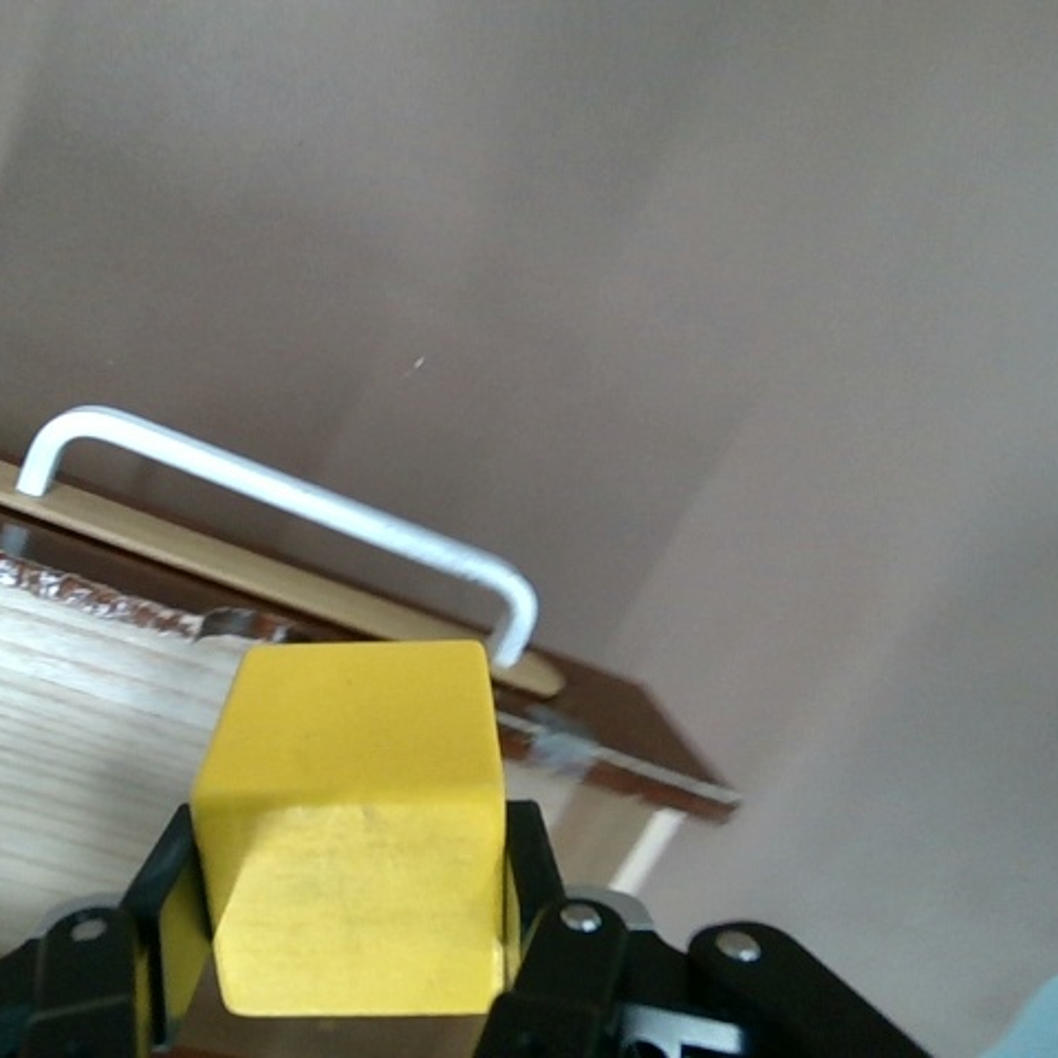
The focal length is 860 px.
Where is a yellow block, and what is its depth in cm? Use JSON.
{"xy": [351, 787], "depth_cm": 13.2}
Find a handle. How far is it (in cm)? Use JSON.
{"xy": [195, 457], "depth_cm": 24.9}
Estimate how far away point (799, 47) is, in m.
0.358
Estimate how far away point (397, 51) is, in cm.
34.0
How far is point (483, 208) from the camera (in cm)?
36.7
